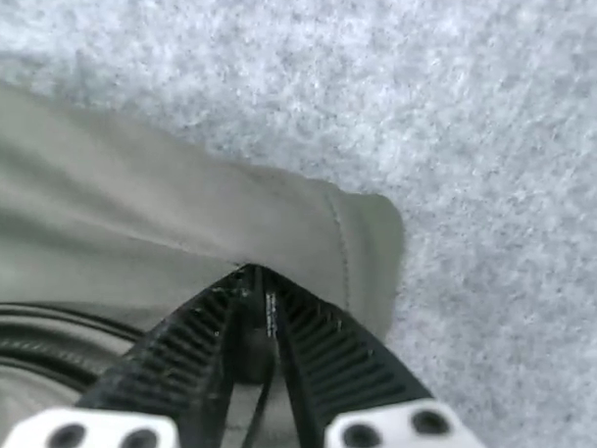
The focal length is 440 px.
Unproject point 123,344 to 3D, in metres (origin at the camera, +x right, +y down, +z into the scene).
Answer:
(-0.048, 0.033, 0.123)

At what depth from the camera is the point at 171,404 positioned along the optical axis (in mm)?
82

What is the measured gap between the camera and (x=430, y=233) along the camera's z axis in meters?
0.124

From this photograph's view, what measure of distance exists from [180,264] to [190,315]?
0.064 feet

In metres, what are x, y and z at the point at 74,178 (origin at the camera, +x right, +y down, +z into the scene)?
(-0.057, -0.011, 0.112)

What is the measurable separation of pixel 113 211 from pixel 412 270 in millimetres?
83

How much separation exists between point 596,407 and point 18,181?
0.182 meters

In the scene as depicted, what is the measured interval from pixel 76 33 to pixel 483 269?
12.5cm

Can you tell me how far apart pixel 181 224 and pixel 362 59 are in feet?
0.205

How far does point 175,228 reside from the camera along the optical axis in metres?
0.117

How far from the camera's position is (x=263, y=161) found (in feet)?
0.385

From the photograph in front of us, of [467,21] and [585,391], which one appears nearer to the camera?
[467,21]

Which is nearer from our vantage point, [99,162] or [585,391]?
[99,162]

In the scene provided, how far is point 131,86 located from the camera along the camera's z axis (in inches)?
4.46

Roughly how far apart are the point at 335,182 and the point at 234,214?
0.028m

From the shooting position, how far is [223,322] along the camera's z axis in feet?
0.348

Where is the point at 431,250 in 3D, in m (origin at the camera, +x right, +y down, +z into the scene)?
(0.037, 0.007, 0.126)

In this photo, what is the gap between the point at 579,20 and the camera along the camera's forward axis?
110mm

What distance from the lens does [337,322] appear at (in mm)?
106

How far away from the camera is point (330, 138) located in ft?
0.382
